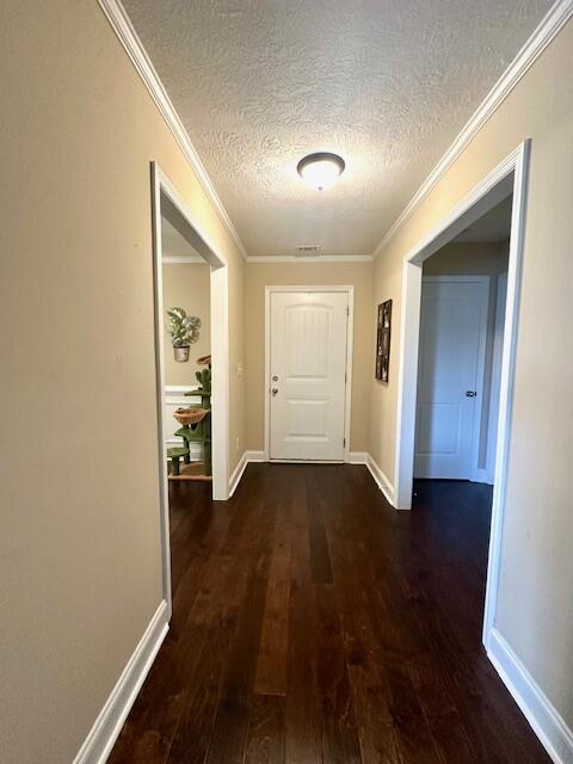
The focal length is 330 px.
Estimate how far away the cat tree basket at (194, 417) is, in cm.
327.9
